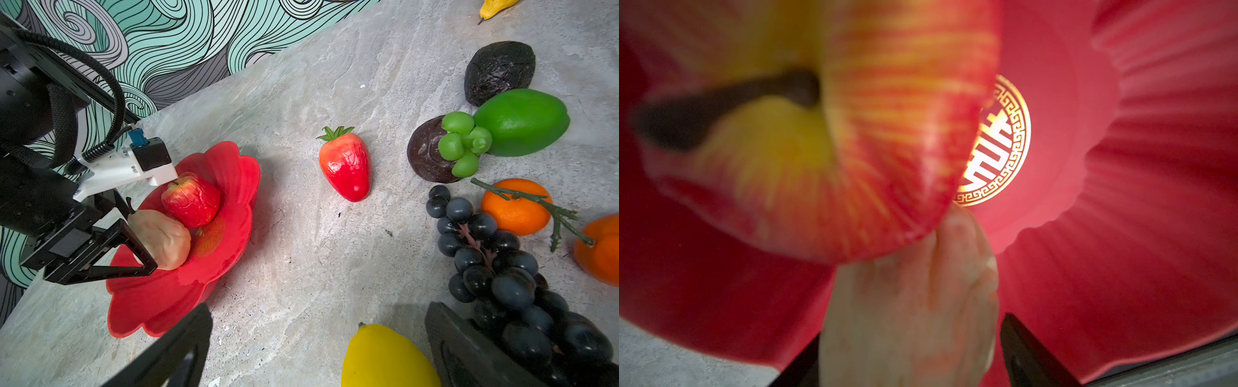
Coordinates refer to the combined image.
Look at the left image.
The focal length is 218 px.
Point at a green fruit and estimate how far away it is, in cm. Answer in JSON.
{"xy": [522, 122], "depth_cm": 17.8}
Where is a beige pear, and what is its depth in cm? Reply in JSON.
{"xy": [164, 241], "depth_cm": 28.3}
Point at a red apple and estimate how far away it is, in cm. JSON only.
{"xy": [191, 201], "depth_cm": 29.9}
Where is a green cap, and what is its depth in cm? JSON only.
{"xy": [451, 147], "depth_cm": 17.4}
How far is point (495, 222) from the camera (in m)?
0.160
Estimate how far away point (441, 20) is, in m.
0.350
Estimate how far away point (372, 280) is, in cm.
20.5
